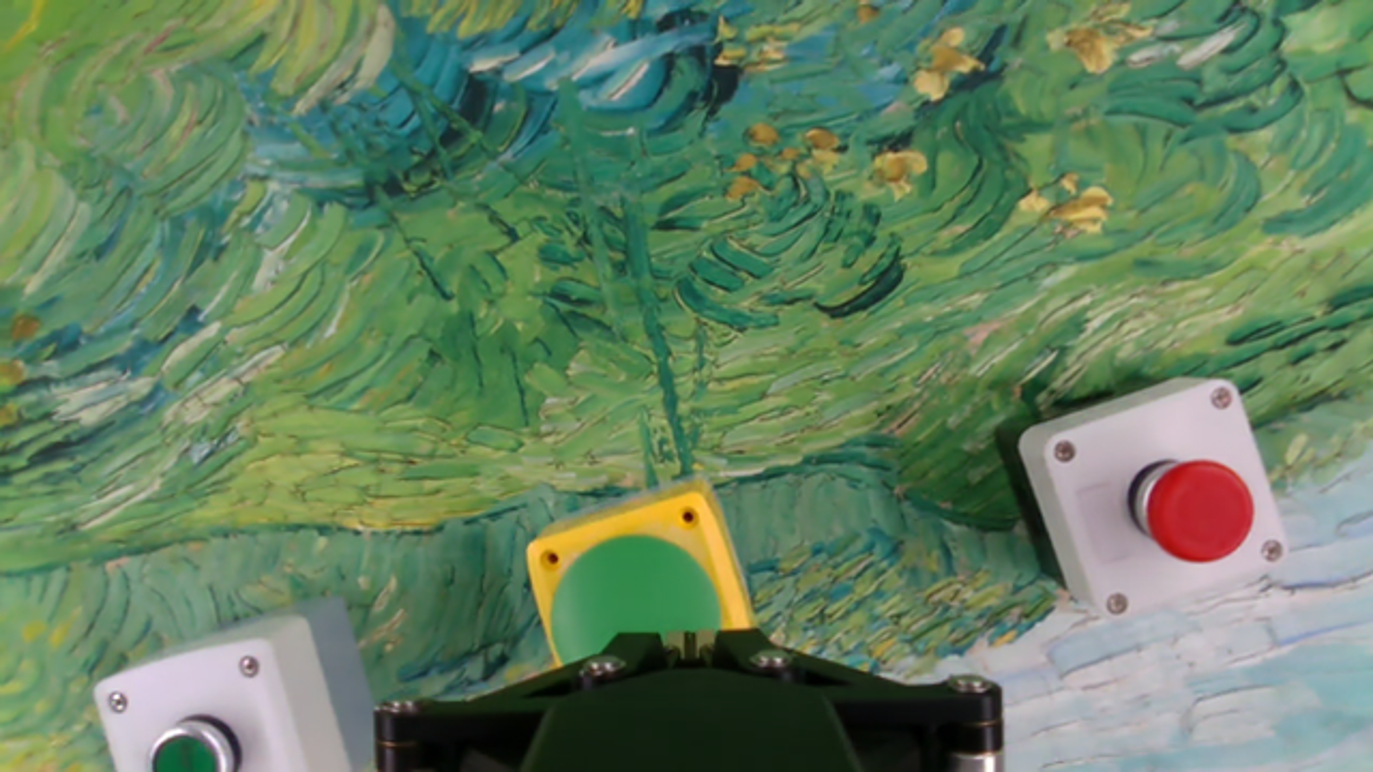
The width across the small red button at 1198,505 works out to 3.4 centimeters.
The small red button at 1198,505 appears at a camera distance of 32.4 centimeters.
